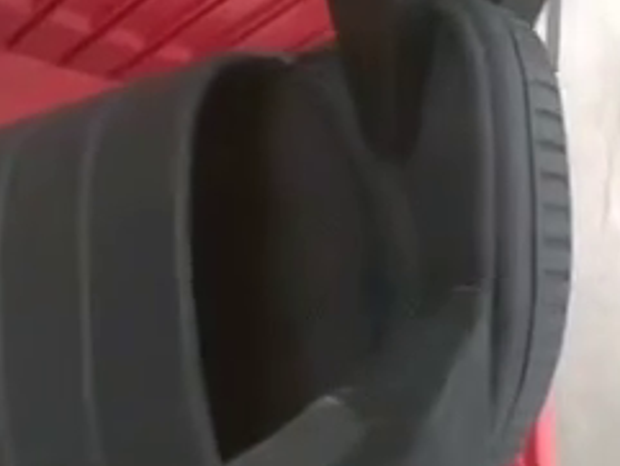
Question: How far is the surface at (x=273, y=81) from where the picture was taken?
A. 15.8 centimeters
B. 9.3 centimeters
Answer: A.

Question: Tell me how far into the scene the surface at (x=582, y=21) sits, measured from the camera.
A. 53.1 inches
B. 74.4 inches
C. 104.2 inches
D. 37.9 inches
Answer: C.

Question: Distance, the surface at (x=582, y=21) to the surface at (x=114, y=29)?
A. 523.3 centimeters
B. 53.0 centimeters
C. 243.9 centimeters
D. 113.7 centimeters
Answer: C.

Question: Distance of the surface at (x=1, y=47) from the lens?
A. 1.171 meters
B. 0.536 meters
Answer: B.

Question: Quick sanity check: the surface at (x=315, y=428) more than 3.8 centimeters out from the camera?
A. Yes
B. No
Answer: A.

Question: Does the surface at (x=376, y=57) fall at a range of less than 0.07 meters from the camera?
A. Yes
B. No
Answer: B.

